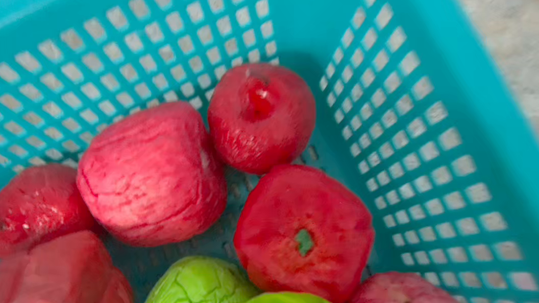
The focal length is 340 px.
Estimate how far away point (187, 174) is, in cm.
16.3
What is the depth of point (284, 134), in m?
0.176
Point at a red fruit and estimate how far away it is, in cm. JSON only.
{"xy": [261, 104], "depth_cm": 17.6}
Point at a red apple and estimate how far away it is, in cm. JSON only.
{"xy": [152, 181], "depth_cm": 16.2}
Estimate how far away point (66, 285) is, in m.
0.136
